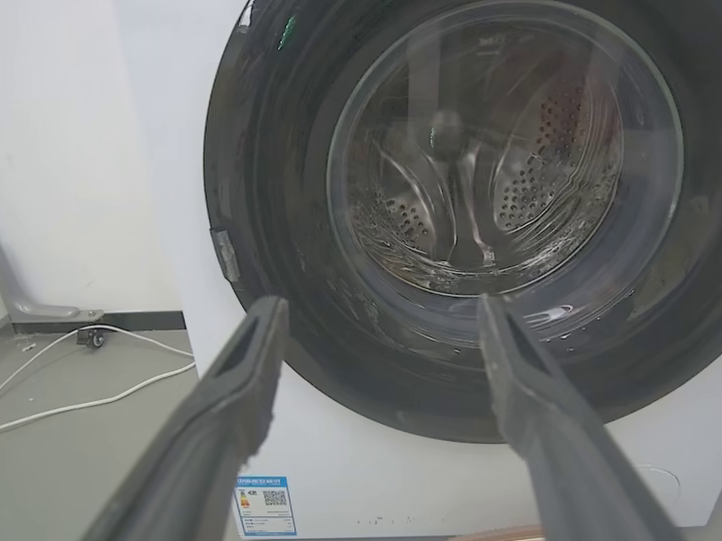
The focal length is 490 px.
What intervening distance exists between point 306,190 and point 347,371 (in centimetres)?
17.7

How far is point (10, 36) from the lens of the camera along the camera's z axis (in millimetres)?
943

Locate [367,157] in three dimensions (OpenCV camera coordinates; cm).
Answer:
(0.7, -10.5, 45.5)

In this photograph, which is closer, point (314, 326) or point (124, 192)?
point (314, 326)

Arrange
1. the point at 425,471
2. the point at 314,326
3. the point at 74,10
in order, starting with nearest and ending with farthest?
the point at 314,326 → the point at 425,471 → the point at 74,10

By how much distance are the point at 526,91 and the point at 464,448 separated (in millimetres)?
386

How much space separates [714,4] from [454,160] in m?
0.23

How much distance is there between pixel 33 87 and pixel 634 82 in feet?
3.52

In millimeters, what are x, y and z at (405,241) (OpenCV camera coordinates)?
(46, -29, 500)

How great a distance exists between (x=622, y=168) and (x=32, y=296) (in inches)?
50.92

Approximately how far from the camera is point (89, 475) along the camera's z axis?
0.81m

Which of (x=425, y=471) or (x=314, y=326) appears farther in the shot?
(x=425, y=471)

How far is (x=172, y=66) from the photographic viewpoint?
398 mm

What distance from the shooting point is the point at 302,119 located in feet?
1.31

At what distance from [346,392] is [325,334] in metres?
0.07

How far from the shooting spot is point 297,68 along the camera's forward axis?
14.82 inches

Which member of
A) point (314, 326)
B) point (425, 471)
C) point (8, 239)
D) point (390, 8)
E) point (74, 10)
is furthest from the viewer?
point (8, 239)

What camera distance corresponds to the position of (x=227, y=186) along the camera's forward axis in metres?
0.40

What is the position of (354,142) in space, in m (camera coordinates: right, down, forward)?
(-0.006, -0.115, 0.439)

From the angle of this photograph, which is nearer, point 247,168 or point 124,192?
point 247,168

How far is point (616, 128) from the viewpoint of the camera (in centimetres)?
42.9

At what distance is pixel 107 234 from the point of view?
3.664ft

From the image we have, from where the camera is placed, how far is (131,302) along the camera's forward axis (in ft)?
3.92
